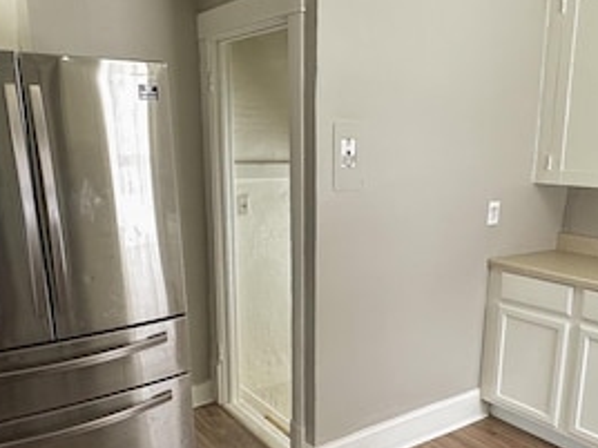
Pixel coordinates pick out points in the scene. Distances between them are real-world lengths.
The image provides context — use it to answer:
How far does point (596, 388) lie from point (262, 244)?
1928mm

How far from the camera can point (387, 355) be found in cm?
251

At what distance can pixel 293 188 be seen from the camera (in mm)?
2351

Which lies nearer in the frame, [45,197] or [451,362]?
[45,197]

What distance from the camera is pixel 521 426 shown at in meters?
2.78

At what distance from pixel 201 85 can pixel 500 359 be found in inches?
82.9

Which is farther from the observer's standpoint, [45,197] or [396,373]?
[396,373]

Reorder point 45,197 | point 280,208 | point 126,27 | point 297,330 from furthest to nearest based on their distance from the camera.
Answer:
point 280,208
point 126,27
point 297,330
point 45,197

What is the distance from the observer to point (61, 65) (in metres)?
1.87

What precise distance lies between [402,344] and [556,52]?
5.47 feet

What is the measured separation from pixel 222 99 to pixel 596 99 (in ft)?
6.04

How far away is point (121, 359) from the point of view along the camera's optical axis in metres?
2.04

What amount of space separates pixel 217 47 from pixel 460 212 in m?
1.45

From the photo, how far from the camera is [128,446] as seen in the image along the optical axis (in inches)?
81.4

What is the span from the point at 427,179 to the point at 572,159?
2.75 feet

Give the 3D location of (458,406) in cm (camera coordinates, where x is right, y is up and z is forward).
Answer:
(86, -98, 281)

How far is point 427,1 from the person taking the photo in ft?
7.95

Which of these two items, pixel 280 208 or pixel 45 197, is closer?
pixel 45 197

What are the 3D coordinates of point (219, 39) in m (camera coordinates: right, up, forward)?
(-0.35, 0.87, 2.85)

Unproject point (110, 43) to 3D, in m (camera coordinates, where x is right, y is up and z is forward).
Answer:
(-0.86, 0.83, 2.84)

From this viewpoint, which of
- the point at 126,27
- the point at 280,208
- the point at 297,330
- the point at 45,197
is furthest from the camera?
the point at 280,208

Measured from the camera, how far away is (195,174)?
10.1 ft

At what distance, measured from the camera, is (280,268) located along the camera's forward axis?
3.37 m
